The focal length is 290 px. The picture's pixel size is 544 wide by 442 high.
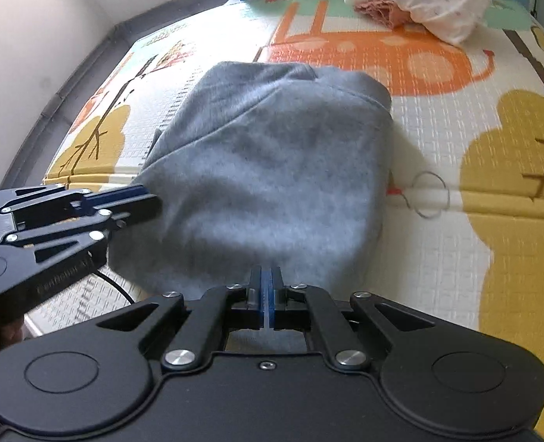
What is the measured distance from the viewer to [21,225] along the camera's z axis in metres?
0.14

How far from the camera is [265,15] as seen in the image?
0.55 metres

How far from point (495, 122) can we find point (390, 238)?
0.686ft

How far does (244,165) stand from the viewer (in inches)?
10.87

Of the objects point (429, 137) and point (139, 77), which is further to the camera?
point (139, 77)

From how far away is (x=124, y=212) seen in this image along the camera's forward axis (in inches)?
7.13

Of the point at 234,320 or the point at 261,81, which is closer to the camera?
the point at 234,320

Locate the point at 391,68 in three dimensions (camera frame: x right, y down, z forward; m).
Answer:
(0.170, -0.214, 0.346)

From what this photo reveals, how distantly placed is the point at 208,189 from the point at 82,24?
78.07 inches

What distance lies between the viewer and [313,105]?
0.27 metres

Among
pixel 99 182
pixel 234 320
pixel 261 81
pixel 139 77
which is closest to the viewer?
pixel 234 320

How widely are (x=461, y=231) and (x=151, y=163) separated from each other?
1.029 feet

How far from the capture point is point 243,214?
0.25m

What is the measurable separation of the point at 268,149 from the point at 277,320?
0.21 meters

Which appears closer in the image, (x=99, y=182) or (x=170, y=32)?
(x=99, y=182)

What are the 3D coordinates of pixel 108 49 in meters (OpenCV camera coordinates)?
(-1.131, -1.169, 1.515)

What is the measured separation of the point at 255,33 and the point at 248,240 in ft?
1.60

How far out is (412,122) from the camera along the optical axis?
0.973ft

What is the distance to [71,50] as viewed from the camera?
1260mm

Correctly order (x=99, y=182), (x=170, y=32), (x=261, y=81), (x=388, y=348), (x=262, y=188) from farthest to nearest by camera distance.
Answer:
1. (x=170, y=32)
2. (x=99, y=182)
3. (x=261, y=81)
4. (x=262, y=188)
5. (x=388, y=348)

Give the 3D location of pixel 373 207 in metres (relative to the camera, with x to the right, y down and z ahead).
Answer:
(0.085, -0.011, 0.235)

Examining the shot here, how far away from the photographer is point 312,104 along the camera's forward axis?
0.882 feet

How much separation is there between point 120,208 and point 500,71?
49.6cm
